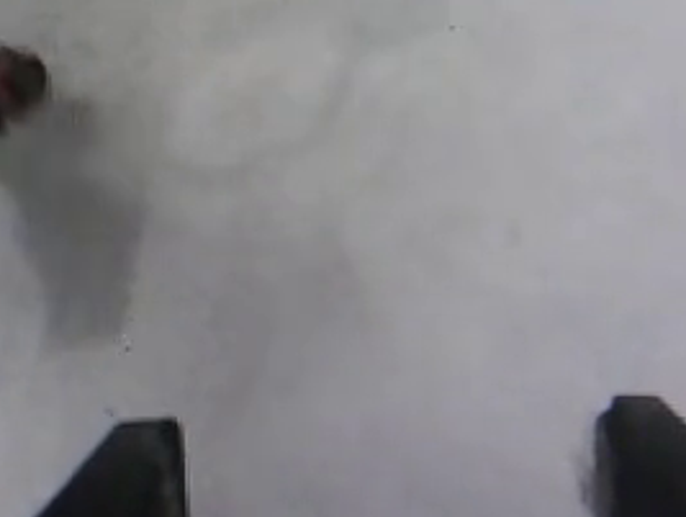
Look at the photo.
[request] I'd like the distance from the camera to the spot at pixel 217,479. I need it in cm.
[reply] 31.4 cm
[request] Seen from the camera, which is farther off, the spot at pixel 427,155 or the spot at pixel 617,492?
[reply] The spot at pixel 427,155
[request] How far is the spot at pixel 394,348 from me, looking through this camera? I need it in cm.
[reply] 30.5 cm
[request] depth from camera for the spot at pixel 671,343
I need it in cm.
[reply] 28.5 cm
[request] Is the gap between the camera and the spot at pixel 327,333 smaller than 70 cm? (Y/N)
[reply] Y
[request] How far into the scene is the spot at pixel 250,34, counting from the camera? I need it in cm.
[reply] 32.9 cm
